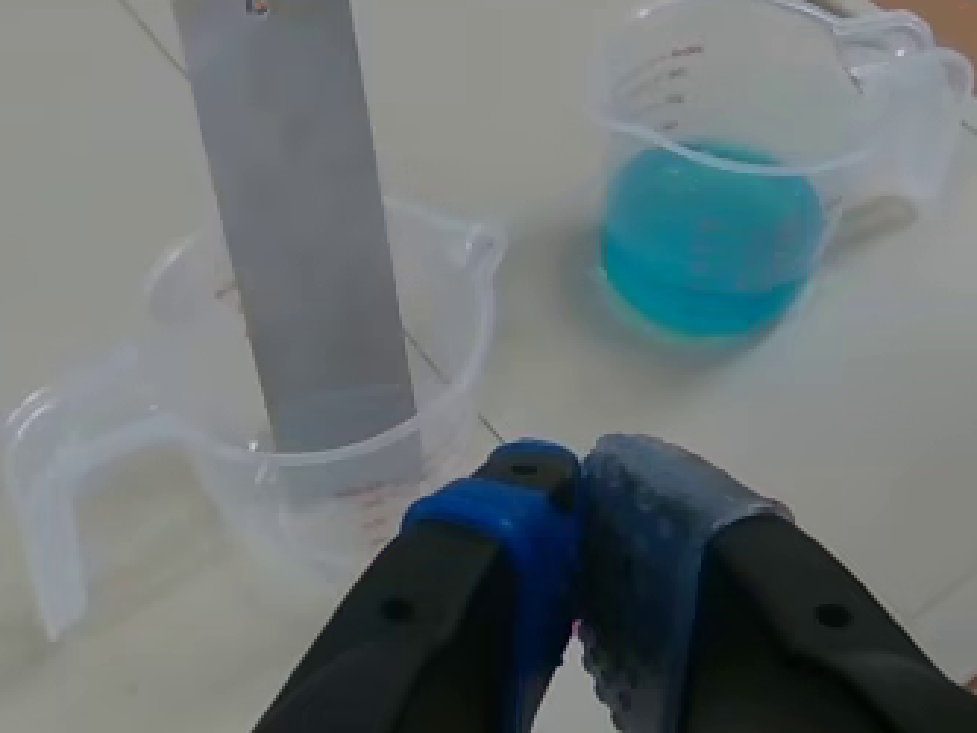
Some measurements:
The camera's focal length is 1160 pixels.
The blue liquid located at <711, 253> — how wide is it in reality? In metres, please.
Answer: Roughly 0.070 m.
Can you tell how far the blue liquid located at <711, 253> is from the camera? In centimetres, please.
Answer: Roughly 36.9 cm.
